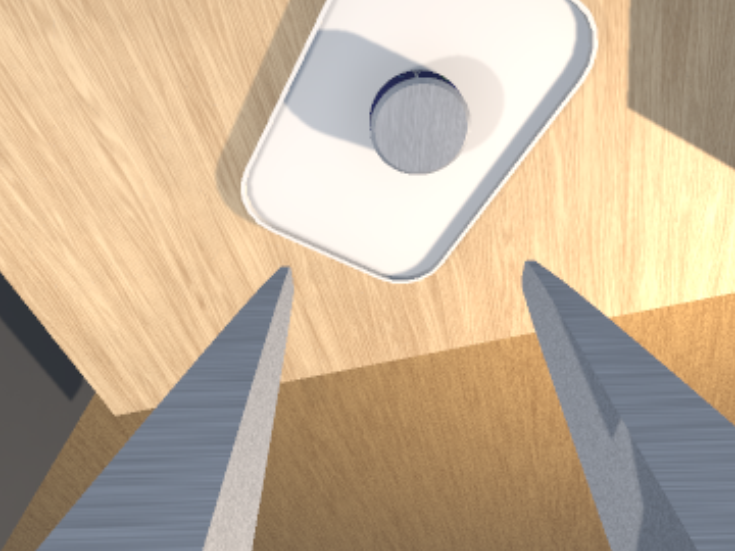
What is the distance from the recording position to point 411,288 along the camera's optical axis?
0.525 meters

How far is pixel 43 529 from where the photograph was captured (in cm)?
224.6

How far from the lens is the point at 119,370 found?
1.948ft

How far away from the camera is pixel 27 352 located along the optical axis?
23.82 inches

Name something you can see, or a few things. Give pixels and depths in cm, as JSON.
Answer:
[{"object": "can", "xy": [419, 123], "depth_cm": 37.1}, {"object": "tray", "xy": [390, 27], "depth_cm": 35.6}]

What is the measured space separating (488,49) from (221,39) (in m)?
0.222

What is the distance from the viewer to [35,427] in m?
0.606

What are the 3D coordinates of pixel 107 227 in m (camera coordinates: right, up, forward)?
(-0.258, 0.054, 0.472)

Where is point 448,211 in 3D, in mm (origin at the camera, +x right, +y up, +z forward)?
(82, 69, 462)

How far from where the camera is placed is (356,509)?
2208 mm

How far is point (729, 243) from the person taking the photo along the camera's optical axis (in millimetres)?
494

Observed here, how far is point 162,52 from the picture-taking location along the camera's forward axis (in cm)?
37.0
